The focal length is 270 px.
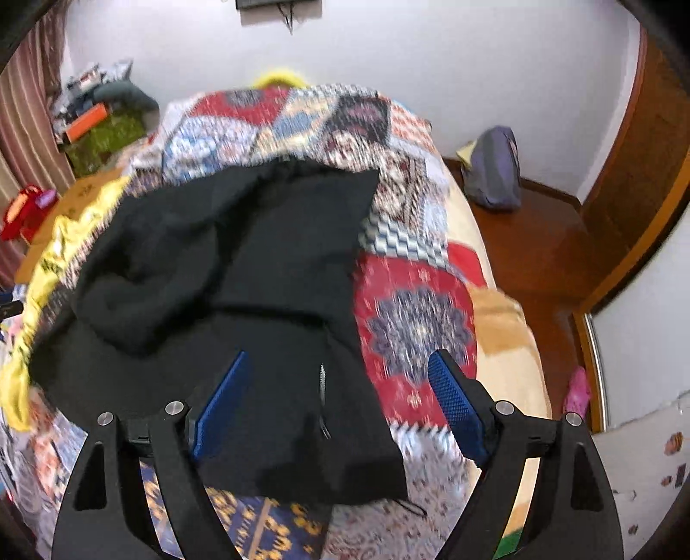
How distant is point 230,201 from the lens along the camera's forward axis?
263 mm

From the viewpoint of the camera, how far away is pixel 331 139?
46.6 cm

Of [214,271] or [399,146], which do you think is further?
[399,146]

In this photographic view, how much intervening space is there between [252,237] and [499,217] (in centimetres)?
131.4

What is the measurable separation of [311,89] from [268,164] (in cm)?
48.9

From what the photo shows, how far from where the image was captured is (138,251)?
9.37 inches

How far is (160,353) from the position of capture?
8.77 inches

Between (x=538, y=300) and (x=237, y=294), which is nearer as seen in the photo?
(x=237, y=294)

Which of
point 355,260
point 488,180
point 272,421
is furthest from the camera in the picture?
point 488,180

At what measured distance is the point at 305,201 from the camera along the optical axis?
319 millimetres

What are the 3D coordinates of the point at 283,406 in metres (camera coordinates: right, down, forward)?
(-0.046, 0.103, 0.203)

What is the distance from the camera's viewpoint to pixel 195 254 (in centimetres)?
24.3

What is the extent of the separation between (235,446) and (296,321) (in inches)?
5.19

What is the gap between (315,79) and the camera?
1.06 meters

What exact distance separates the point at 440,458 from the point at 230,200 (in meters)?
0.35

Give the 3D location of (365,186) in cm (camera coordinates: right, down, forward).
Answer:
(3.8, -13.6, 34.2)

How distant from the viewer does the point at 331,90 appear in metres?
0.60
